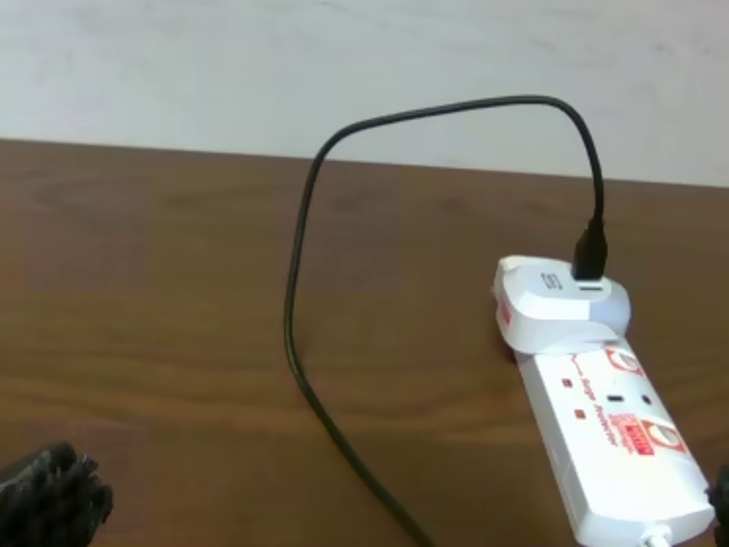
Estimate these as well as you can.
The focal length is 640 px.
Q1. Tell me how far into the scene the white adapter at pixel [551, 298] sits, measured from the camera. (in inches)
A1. 13.4 inches

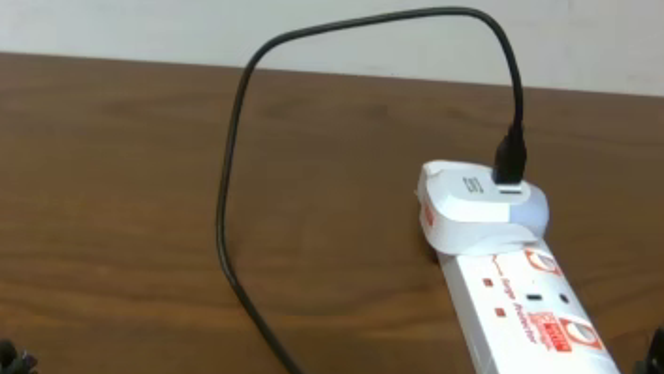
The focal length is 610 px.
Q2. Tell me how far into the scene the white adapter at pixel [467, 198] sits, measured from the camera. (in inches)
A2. 13.7 inches

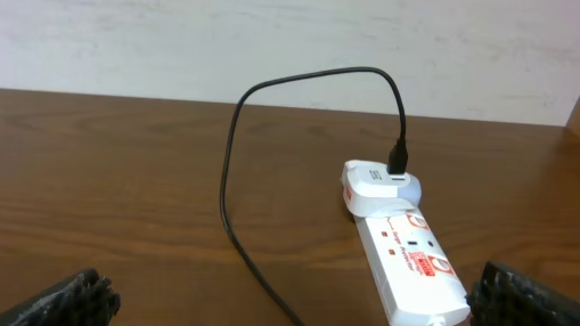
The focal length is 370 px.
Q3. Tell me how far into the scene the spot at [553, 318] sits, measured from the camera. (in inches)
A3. 2.6 inches

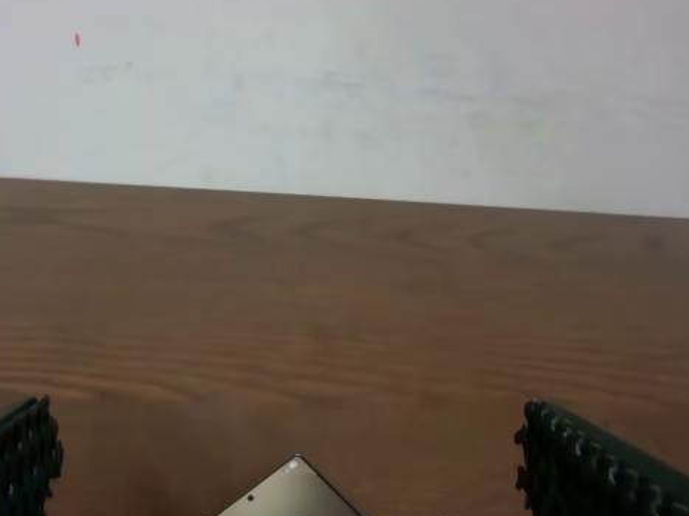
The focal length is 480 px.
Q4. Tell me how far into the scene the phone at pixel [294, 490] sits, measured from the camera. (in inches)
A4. 10.2 inches

